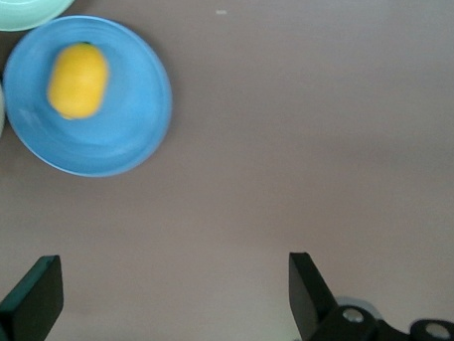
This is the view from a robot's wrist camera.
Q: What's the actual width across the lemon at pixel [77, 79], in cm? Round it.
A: 6 centimeters.
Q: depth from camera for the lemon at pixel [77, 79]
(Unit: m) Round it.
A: 0.41 meters.
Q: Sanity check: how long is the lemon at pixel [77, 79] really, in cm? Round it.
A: 9 centimeters.
